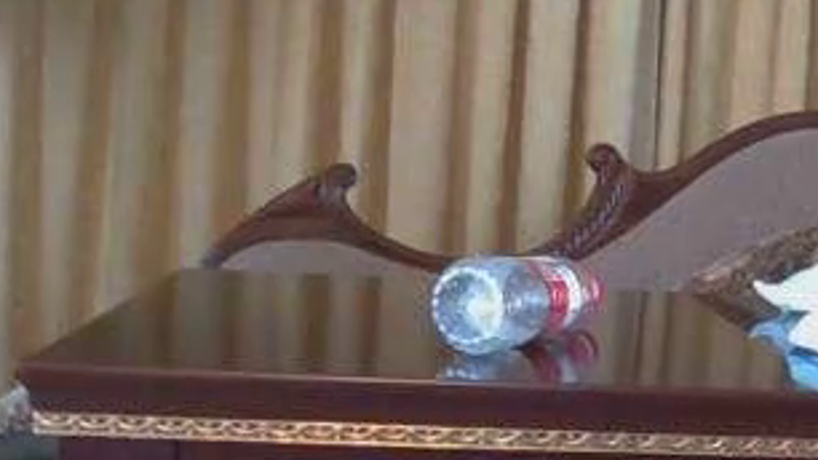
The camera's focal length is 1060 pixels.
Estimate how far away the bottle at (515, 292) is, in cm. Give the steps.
Actual span ≈ 5.9 cm
Edges: (515, 258), (515, 346)
Span in pixels = 346 - 258 = 88 px
Distance = focal length · actual span / span in pixels = 1060 · 5.9 / 88 = 71.1 cm
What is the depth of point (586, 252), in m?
2.265
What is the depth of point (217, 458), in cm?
62.5
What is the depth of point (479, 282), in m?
0.690
